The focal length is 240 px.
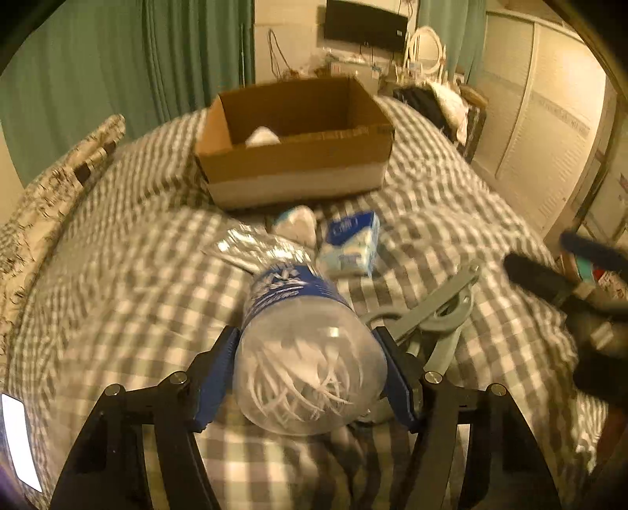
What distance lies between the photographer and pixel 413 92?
0.893 meters

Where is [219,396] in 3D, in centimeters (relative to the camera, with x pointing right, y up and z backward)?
(-3.3, -4.9, -8.0)

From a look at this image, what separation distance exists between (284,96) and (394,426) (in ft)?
1.390

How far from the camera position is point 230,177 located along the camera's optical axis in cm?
24.0

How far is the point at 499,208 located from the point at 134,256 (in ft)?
1.293

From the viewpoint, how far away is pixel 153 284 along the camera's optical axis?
157mm

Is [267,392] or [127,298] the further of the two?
[127,298]

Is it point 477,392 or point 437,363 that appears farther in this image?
point 437,363

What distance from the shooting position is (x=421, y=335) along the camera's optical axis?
0.428 ft

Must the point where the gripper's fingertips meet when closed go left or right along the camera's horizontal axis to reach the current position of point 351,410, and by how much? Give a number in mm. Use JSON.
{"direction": "right", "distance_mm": 20}

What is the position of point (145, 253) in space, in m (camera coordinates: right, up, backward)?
(-0.141, 0.014, -0.181)

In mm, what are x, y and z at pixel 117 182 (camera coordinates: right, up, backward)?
(-326, 150, -308)

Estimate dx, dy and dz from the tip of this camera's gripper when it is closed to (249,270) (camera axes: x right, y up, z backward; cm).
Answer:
(-4.4, 3.3, -6.1)

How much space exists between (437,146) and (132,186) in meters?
0.510

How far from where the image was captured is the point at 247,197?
0.883 feet

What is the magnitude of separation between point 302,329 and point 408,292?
4.07 inches

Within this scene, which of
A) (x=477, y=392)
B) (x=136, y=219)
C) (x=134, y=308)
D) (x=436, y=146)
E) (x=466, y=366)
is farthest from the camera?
(x=436, y=146)

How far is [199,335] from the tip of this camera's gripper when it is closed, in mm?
64

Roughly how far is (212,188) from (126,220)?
16.5 centimetres

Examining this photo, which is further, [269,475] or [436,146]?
[436,146]

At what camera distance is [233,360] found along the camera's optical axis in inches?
3.78

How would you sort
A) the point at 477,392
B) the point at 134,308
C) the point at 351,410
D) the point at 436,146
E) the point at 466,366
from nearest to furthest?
the point at 477,392 < the point at 351,410 < the point at 466,366 < the point at 134,308 < the point at 436,146

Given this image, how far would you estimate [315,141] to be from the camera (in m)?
0.215

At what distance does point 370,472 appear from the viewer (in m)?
0.088

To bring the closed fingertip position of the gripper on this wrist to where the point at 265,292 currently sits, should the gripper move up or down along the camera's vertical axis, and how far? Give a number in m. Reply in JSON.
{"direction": "up", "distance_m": 0.024}

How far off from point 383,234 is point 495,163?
100.31 inches

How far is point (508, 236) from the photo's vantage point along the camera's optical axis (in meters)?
0.189
